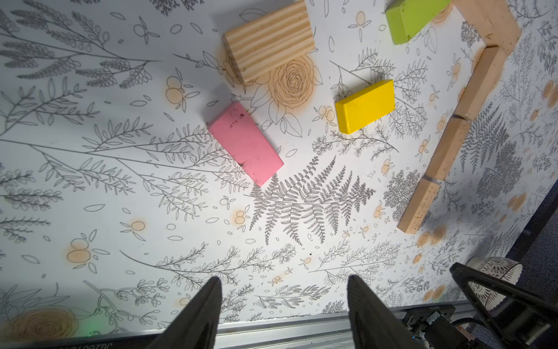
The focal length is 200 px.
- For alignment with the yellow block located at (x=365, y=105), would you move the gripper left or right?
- Right.
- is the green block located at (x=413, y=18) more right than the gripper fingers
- Yes.
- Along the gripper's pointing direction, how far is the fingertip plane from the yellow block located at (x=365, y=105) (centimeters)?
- Roughly 12.5 centimeters.
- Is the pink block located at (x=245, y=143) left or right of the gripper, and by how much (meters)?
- 0.028 meters to the left.
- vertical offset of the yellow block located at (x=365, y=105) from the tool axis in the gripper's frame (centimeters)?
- 5.9 centimeters up.
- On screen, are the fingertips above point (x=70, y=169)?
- No.
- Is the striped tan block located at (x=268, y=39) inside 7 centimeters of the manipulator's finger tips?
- No.
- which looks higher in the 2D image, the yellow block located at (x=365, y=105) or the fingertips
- The yellow block located at (x=365, y=105).
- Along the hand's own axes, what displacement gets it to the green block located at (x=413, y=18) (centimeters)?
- 11.3 centimeters to the right, then 12.4 centimeters up, then 14.5 centimeters forward.
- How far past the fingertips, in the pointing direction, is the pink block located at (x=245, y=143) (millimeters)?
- Roughly 79 millimeters.
